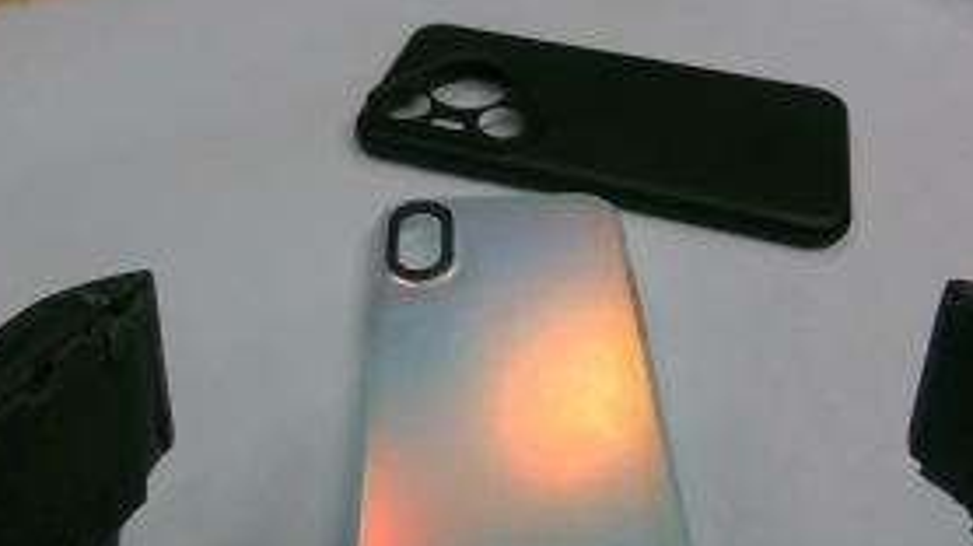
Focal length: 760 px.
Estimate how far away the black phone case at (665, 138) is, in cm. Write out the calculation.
Actual size ≈ 16.0 cm
Edge pixels: (383, 82), (850, 176)
Size in the image = sqrt((850 - 383)^2 + (176 - 82)^2) = 476 px
Depth = focal length * actual size / size in the image = 760 * 16.0 / 476 = 25.5 cm
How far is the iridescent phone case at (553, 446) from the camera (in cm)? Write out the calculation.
Actual size ≈ 7.2 cm
Edge pixels: (362, 446), (663, 446)
Size in the image = 663 - 362 = 301 px
Depth = focal length * actual size / size in the image = 760 * 7.2 / 301 = 18.2 cm
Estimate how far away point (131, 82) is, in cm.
29.3
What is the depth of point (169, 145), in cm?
26.8
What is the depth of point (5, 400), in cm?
6.4
